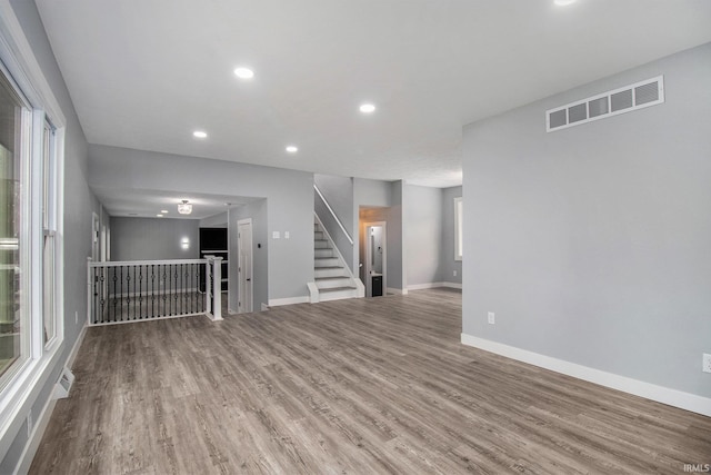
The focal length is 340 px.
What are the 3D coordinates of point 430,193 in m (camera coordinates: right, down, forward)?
(2.07, -1.22, 9.38)

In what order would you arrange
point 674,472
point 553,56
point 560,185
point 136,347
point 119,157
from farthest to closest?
point 119,157 → point 136,347 → point 560,185 → point 553,56 → point 674,472

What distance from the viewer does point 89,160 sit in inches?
204

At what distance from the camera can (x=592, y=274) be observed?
315 cm

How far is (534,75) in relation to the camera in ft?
10.0

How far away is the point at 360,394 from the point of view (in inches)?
115

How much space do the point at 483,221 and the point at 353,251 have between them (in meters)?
4.38

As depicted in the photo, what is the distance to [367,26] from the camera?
7.83ft

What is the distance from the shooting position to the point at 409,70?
300cm

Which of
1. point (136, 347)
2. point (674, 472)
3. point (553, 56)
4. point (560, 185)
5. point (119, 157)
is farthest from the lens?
point (119, 157)

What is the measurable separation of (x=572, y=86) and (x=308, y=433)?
3786 millimetres

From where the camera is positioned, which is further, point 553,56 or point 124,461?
point 553,56

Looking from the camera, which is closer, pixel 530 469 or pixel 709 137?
pixel 530 469

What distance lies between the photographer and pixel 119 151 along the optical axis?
5.41m

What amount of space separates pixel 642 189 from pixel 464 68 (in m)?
1.80

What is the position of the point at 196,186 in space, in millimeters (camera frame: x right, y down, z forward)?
(-2810, -901, 6004)

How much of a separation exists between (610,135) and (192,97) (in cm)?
401

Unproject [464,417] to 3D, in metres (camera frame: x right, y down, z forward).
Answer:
(0.81, 1.33, 2.52)

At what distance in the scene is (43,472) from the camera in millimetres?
1944

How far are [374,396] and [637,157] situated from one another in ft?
9.83

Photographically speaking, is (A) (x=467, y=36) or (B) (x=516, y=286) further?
(B) (x=516, y=286)

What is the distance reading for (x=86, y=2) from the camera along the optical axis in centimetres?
214

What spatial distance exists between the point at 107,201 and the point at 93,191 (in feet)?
6.77
